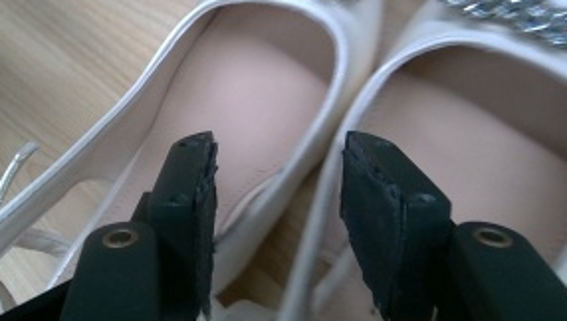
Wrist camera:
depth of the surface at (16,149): 20.2 cm.
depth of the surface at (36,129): 20.2 cm.
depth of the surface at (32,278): 18.8 cm.
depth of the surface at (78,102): 19.9 cm.
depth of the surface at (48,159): 19.7 cm.
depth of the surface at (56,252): 18.4 cm.
